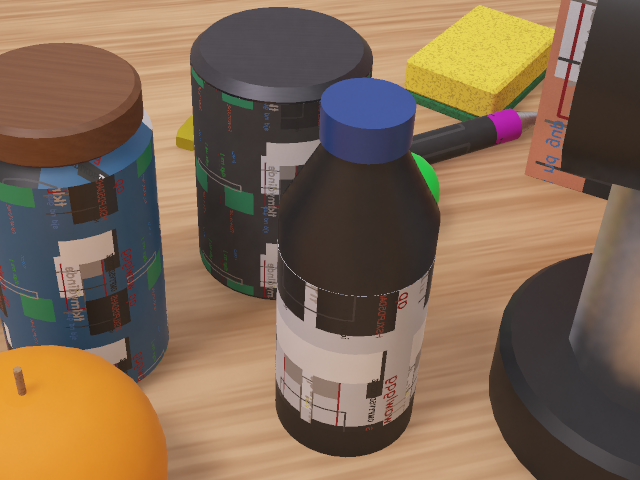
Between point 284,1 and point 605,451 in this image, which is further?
point 284,1

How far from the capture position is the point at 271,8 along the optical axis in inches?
16.74

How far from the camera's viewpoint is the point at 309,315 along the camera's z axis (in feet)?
1.12

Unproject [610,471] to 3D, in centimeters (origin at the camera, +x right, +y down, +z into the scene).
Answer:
(10.0, 7.9, 34.3)

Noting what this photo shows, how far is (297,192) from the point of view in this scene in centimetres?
32.8

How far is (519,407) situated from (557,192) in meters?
0.18

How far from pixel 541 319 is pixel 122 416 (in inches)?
6.80

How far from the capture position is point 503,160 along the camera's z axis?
1.764ft

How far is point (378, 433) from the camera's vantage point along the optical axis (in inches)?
14.83

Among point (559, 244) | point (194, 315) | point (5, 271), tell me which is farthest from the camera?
point (559, 244)

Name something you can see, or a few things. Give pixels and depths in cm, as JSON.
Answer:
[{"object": "sponge", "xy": [480, 65], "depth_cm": 56.2}, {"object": "jar", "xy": [79, 207], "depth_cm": 33.2}]

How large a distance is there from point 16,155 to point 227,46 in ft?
0.36

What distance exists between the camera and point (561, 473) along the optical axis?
35.9 cm

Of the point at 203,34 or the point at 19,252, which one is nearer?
the point at 19,252

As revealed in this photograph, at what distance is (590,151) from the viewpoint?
294mm

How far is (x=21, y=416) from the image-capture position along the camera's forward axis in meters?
0.29

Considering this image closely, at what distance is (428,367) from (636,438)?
0.10 metres

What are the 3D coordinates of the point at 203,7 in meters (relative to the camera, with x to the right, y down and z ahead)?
(-0.077, -0.154, 0.660)
